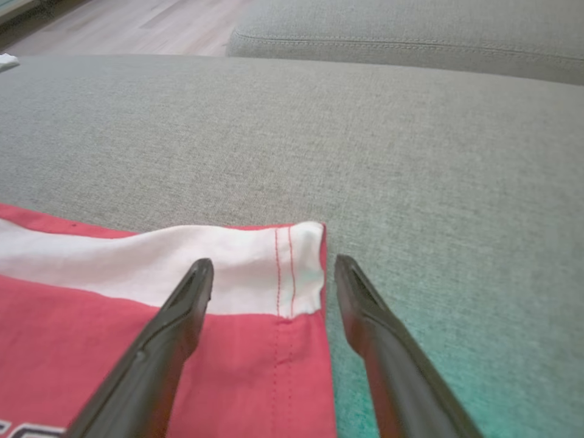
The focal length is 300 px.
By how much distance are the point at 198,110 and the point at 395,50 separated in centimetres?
27.9

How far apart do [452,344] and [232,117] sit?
6.84 inches

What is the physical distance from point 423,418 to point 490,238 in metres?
0.096

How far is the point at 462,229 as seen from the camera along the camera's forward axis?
131 mm

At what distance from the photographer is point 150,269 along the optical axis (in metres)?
0.123

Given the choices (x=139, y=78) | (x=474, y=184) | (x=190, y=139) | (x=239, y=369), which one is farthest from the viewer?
(x=139, y=78)

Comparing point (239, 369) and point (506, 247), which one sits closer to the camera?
point (239, 369)

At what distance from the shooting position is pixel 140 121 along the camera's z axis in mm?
207

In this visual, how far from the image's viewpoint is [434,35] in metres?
0.367

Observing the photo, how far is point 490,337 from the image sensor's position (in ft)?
0.336

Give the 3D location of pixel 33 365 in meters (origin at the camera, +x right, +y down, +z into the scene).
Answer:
(-0.093, 0.052, 0.095)

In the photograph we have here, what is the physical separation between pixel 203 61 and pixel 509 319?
29.3 centimetres

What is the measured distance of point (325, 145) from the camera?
0.567 ft

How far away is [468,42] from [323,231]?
1.169 ft

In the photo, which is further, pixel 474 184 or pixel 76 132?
pixel 76 132

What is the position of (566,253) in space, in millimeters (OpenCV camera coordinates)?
(108, 14, 122)

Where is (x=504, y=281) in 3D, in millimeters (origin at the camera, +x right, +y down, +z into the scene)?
(79, 24, 115)

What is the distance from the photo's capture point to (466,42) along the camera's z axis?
1.175 feet

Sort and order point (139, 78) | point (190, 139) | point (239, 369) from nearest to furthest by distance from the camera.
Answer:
point (239, 369)
point (190, 139)
point (139, 78)

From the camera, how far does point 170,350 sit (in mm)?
70

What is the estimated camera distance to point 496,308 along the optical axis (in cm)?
10.9

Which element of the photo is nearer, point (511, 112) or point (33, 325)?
point (33, 325)

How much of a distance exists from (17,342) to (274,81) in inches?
8.71
